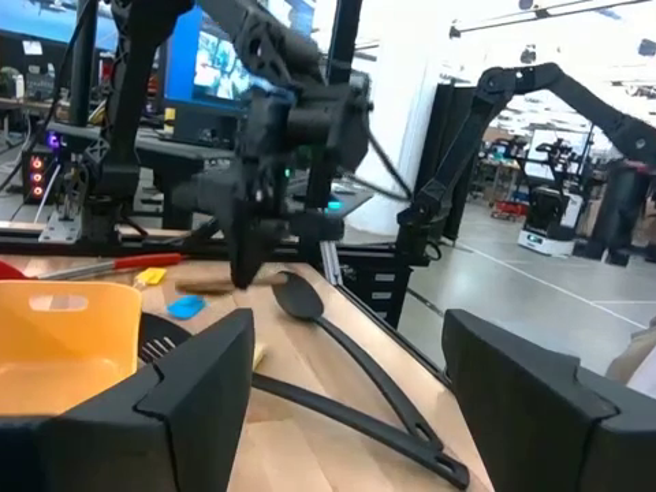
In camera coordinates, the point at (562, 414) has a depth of 6.5 cm.
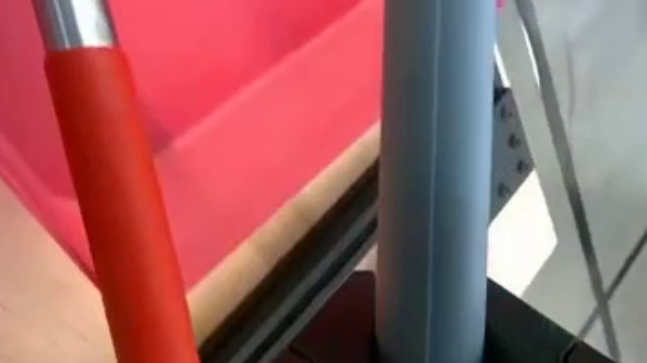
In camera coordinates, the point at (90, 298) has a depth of 22.4 cm.
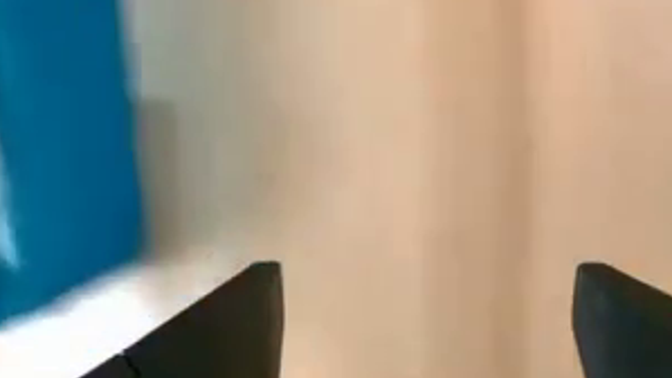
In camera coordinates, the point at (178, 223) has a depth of 30.4 cm.
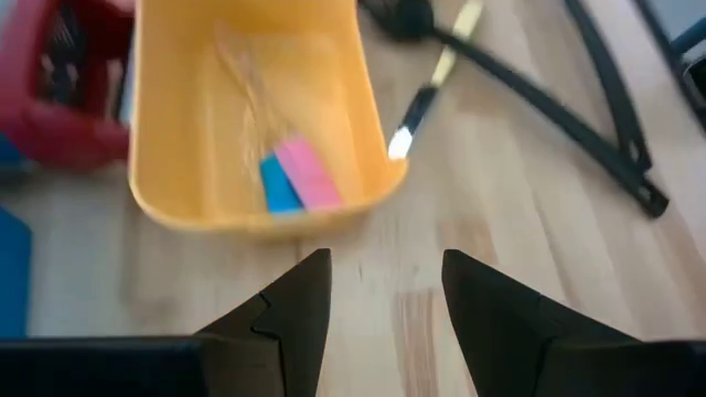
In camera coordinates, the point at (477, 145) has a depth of 29.7 cm.
